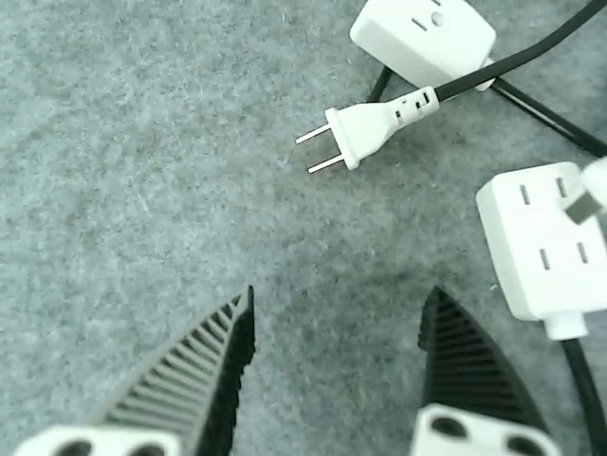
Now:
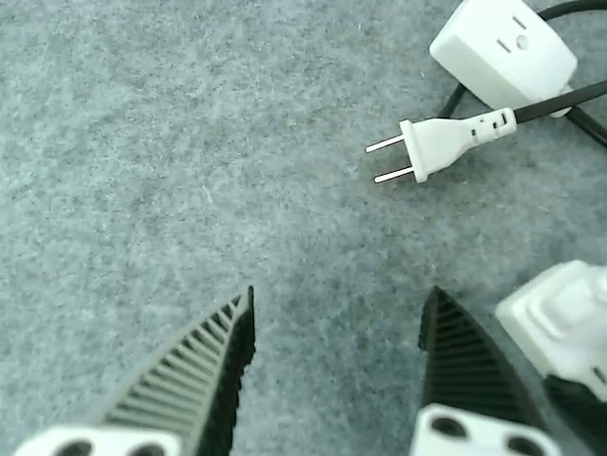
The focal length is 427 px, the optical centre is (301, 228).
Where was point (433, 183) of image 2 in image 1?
[367, 169]
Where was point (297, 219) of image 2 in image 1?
[235, 219]
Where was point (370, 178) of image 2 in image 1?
[304, 169]
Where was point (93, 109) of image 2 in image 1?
[20, 127]
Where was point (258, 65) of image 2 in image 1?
[185, 65]
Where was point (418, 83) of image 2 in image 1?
[346, 69]
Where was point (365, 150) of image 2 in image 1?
[295, 142]
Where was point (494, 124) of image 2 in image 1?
[417, 104]
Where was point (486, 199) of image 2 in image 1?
[419, 180]
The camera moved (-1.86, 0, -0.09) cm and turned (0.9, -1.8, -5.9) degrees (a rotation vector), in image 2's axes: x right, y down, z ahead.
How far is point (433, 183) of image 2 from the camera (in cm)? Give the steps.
Match in image 1: (367, 169)
Lens distortion: small
Without the rotation = (367, 169) rotated by (-0.9, 1.8, 5.9) degrees = (386, 183)
Shift in x = 386 − 433 = -47 px
Pixels from centre = 386 − 301 = 85 px
Depth = (focal length × move right − pixels from centre × move ahead) ÷ shift = (427 × (-1.86) − 85 × (-0.09)) ÷ (-47) = (-794.22 − (-7.65)) ÷ (-47) = -786.57 ÷ (-47) = 16.7 cm
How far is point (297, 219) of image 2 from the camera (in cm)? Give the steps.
Match in image 1: (235, 219)
Lens distortion: small
Without the rotation = (235, 219) rotated by (-0.9, 1.8, 5.9) degrees = (250, 220)
Shift in x = 250 − 297 = -47 px
Pixels from centre = 250 − 301 = -51 px
Depth = (focal length × move right − pixels from centre × move ahead) ÷ shift = (427 × (-1.86) − (-51) × (-0.09)) ÷ (-47) = (-794.22 − 4.59) ÷ (-47) = -798.81 ÷ (-47) = 17.0 cm
